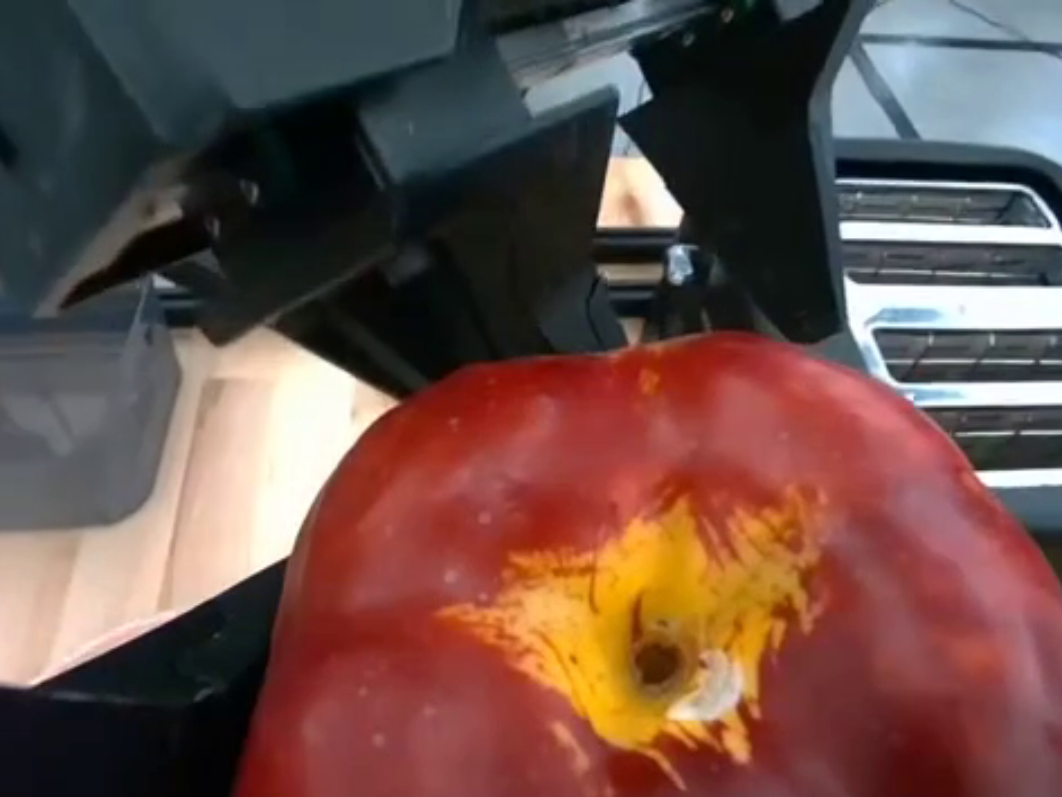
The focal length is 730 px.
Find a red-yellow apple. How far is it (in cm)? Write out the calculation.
Location: (673, 561)
Opposite edges: (289, 571), (1051, 571)
Apparent size = 1051 - 289 = 762 px
Physical size ~ 7.0 cm
Depth = focal length * physical size / apparent size = 730 * 7.0 / 762 = 6.7 cm
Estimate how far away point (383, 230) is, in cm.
7.5
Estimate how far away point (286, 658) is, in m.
0.063
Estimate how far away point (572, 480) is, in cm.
6.5
